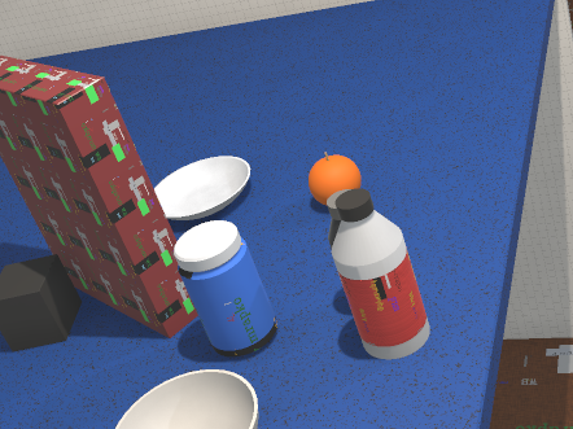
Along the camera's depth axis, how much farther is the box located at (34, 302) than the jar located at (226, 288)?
13.3 centimeters

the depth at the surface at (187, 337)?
93.6 centimeters

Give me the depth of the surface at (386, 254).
76.3 centimeters

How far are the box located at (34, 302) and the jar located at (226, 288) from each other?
24.5 centimeters

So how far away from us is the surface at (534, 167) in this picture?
166.4 centimeters

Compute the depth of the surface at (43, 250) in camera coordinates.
117.7 centimeters

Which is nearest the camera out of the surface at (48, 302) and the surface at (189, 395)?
the surface at (189, 395)

